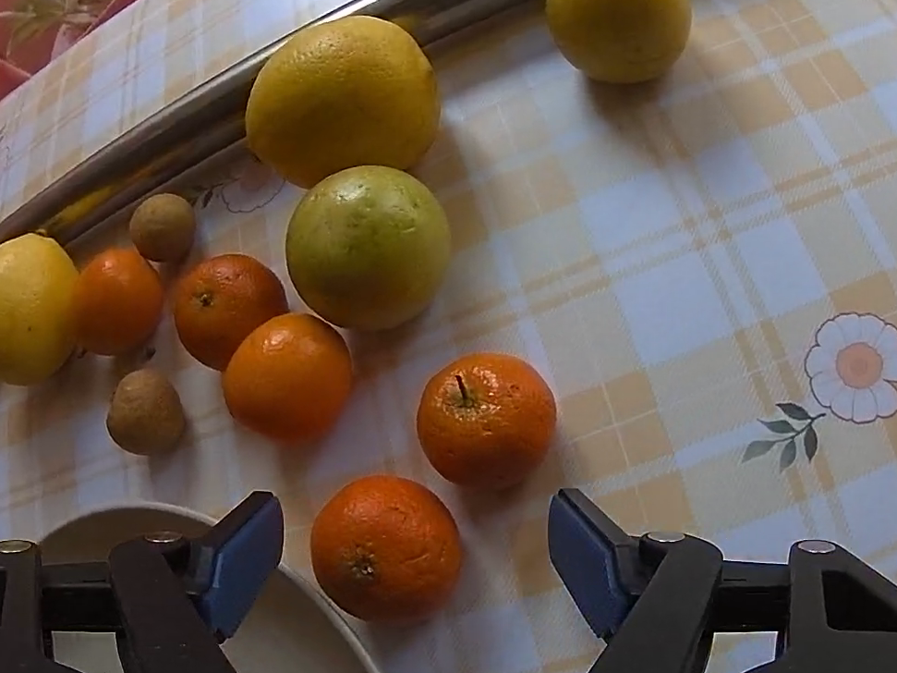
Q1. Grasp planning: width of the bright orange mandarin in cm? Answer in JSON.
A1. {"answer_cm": 3.8}

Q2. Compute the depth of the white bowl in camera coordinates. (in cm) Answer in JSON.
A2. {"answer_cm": 16.1}

